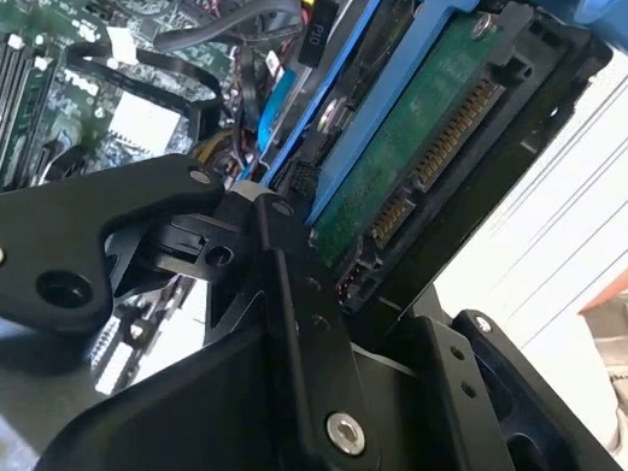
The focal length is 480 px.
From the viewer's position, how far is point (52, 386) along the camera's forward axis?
65 mm

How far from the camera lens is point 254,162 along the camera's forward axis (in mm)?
295

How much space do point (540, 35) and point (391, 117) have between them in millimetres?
40

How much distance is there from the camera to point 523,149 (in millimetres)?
89

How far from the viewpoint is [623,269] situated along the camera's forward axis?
0.461m

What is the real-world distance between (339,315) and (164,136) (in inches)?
12.61

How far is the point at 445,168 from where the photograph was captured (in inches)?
3.73

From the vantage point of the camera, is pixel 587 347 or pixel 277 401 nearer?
pixel 277 401

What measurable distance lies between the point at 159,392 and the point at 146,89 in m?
0.166

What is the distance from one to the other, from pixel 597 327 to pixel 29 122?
63.4 cm

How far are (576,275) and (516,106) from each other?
1.450ft

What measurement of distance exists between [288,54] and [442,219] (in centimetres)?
22.7

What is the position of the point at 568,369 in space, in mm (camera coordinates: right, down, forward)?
(282, 149, 527)

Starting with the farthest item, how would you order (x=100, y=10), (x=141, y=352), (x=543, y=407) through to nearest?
(x=141, y=352)
(x=100, y=10)
(x=543, y=407)

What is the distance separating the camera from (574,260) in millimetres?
455

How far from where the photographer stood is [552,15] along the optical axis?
0.273 ft

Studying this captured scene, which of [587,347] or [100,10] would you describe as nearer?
[100,10]

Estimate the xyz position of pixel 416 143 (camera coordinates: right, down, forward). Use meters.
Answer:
(0.022, -0.019, 0.101)

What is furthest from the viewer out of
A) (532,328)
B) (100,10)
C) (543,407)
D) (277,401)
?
(532,328)

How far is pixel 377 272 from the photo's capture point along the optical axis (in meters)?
0.105

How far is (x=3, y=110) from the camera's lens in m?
0.362

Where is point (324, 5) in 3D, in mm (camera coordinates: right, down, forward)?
(4, -78, 160)

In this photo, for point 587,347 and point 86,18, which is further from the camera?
point 587,347
